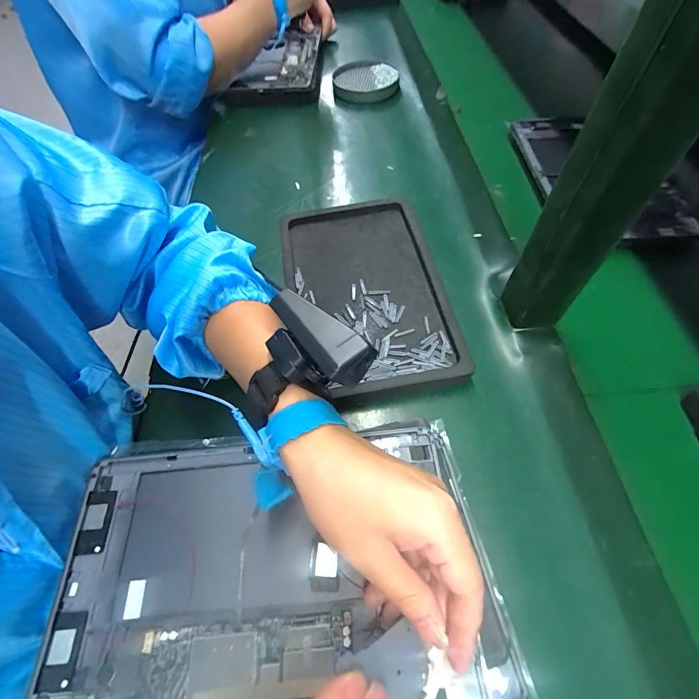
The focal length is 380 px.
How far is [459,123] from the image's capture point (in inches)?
22.82

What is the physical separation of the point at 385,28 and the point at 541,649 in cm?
95.2

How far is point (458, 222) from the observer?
17.36 inches

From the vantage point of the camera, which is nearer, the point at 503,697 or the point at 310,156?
the point at 503,697

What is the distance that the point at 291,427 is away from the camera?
20.9cm

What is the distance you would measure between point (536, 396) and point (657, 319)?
0.17 metres

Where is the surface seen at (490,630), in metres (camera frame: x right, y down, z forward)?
(0.084, 0.167, 0.223)

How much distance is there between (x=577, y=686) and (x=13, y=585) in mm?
343

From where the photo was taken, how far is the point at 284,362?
0.698ft

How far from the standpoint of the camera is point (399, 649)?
0.623 feet

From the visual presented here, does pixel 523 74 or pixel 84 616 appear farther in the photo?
pixel 523 74

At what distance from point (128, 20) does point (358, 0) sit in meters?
0.53

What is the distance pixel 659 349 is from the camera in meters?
0.36

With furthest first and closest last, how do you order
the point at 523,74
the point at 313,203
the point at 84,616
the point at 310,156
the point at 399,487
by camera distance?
1. the point at 523,74
2. the point at 310,156
3. the point at 313,203
4. the point at 84,616
5. the point at 399,487

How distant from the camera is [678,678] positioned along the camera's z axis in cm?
22.6

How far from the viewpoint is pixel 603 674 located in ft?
0.75

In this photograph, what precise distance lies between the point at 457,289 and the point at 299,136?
36.6 cm

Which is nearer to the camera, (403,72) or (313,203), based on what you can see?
(313,203)

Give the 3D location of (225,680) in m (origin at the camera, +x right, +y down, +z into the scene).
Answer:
(-0.070, 0.188, 0.213)

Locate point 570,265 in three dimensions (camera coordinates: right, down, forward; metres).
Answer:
(0.167, -0.064, 0.284)

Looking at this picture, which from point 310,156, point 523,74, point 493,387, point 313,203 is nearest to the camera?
point 493,387

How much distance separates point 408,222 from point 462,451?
259 millimetres

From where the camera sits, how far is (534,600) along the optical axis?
0.25 metres
